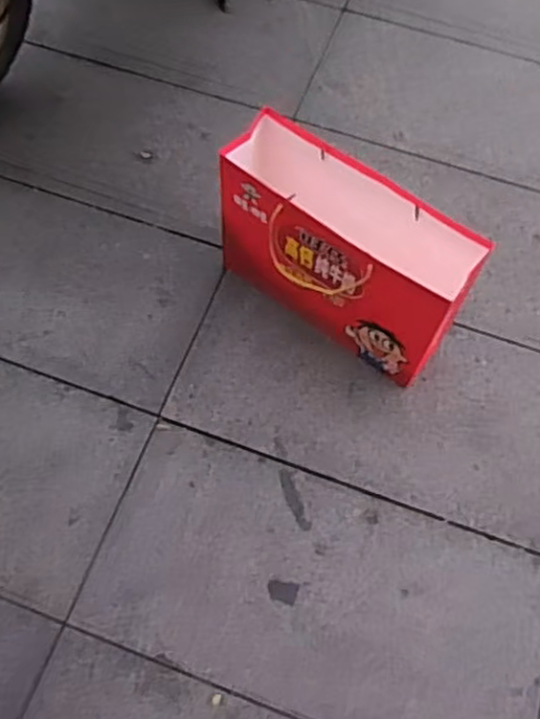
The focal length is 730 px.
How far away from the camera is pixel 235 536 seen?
97.3 centimetres

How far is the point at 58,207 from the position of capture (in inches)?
45.48

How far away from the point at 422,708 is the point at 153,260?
727 millimetres

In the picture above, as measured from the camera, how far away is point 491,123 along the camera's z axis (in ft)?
4.206

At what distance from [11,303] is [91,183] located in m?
0.244

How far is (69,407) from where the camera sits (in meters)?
1.030

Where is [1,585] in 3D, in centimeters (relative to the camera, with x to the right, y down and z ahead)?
(-34.3, 28.8, 93.1)

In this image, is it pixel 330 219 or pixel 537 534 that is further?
pixel 537 534

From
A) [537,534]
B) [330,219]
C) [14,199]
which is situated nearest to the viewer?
[330,219]

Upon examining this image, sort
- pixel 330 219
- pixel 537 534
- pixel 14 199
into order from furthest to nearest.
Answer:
pixel 14 199 > pixel 537 534 > pixel 330 219

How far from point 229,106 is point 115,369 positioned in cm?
51.7

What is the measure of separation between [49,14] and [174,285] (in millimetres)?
614

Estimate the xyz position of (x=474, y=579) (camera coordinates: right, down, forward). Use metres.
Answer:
(0.267, 0.288, 0.958)

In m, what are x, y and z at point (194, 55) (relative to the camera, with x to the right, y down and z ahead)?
(-0.137, -0.557, 1.311)

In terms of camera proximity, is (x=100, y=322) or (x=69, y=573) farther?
(x=100, y=322)

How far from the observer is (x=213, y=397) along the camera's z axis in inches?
41.39

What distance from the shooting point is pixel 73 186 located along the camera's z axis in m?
1.177

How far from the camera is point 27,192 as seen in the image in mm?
1165

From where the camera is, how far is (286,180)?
2.962ft

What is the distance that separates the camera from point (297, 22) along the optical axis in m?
1.343

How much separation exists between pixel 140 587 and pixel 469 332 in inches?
23.80

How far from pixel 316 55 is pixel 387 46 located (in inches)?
5.38

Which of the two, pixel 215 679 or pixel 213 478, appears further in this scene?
pixel 213 478
